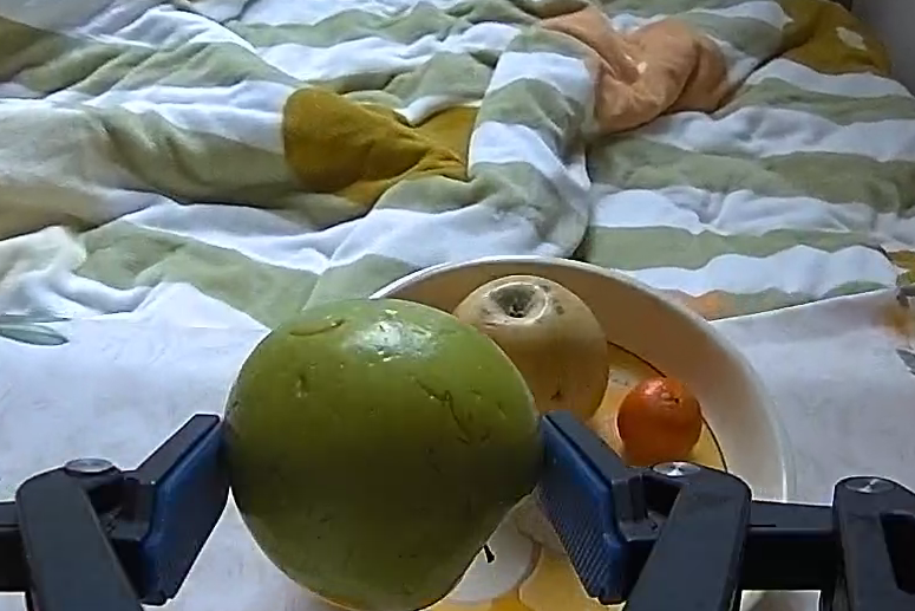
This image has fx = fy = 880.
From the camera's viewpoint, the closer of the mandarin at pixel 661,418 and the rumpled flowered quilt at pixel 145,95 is the mandarin.
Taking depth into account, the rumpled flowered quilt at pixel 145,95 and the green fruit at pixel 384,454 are 69.7 cm apart.
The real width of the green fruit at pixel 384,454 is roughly 4.5 cm.
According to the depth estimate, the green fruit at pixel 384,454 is 11.8 cm from the camera.
